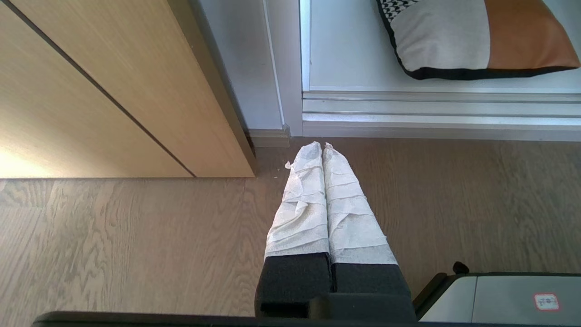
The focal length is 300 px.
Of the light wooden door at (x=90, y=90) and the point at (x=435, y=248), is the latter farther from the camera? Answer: yes
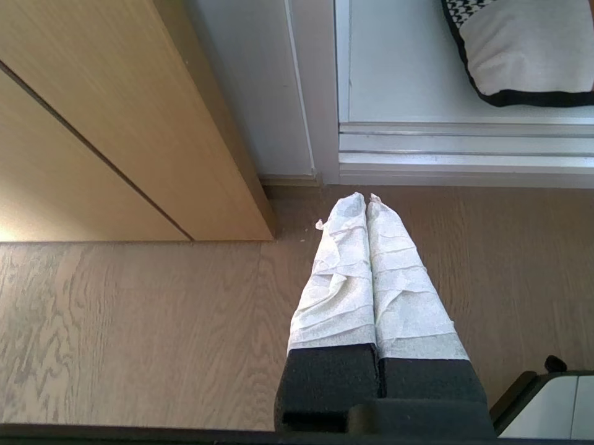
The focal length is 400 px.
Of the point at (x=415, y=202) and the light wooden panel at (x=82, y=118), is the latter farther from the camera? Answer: no
